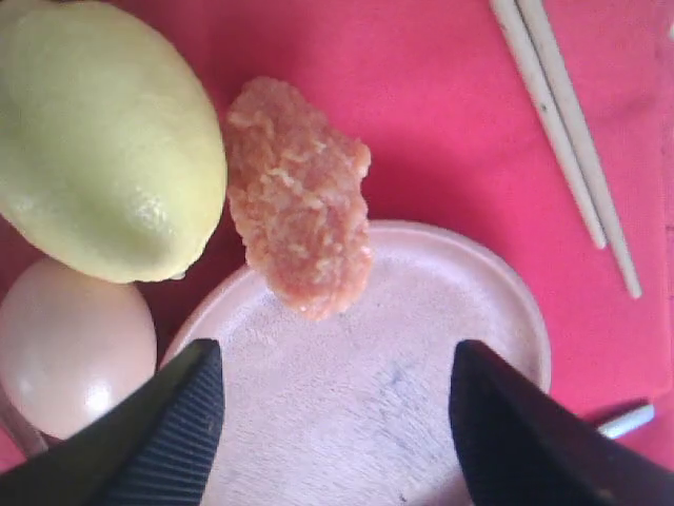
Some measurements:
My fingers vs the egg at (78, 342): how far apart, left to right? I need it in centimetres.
6.7 cm left to line up with the egg at (78, 342).
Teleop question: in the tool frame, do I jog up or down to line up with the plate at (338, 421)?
For pointing at the plate at (338, 421), the required vertical shift in the gripper's frame is down.
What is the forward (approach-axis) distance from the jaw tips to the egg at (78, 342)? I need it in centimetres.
The egg at (78, 342): 1.7 cm.
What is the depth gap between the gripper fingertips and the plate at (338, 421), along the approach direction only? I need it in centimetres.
I'd say 6.2 cm.
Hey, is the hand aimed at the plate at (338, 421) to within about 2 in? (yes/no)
No.
